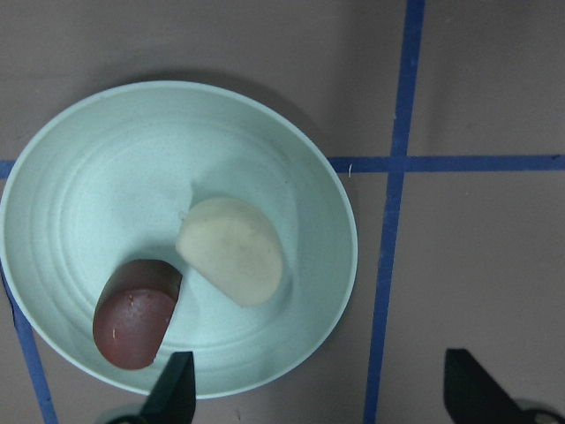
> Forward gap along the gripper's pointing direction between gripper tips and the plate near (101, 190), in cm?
~8.1 cm
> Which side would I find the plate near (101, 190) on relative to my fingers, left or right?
left
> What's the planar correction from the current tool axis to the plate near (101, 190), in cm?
left by 11.8 cm and up by 6.3 cm
